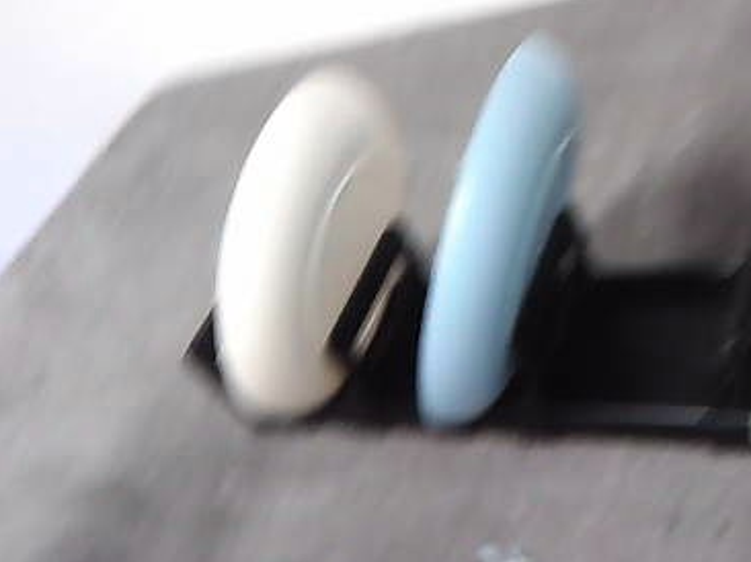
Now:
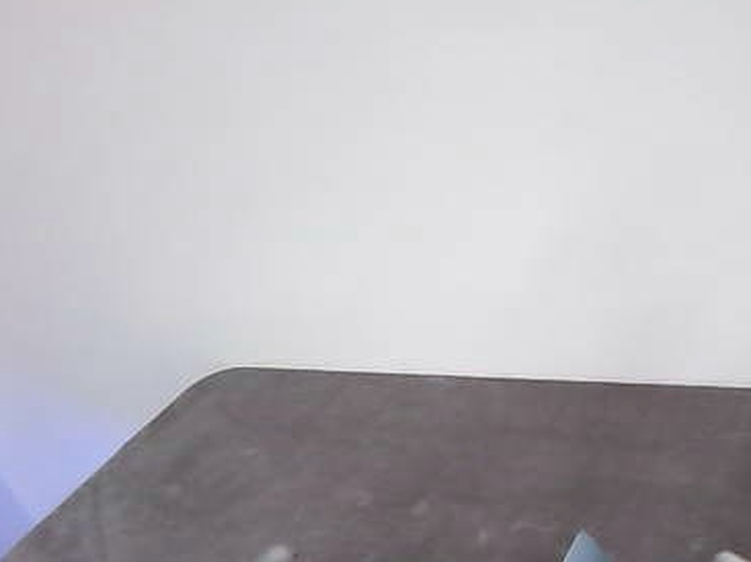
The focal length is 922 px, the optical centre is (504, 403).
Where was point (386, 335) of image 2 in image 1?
out of view
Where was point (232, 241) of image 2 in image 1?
out of view
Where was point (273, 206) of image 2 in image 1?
out of view
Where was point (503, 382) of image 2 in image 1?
[469, 12]
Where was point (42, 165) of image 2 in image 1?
out of view
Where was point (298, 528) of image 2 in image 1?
hidden
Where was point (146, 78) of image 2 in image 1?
out of view
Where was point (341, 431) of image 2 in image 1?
hidden
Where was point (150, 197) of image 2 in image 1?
out of view
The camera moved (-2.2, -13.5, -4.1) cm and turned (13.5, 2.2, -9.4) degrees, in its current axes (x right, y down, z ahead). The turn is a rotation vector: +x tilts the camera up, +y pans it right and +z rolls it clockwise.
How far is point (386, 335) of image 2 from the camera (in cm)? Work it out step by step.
Match in image 1: out of view, so can't triangulate
Depth ≈ 100.8 cm
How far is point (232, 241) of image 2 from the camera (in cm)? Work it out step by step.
Match in image 1: out of view, so can't triangulate
Depth ≈ 100.7 cm
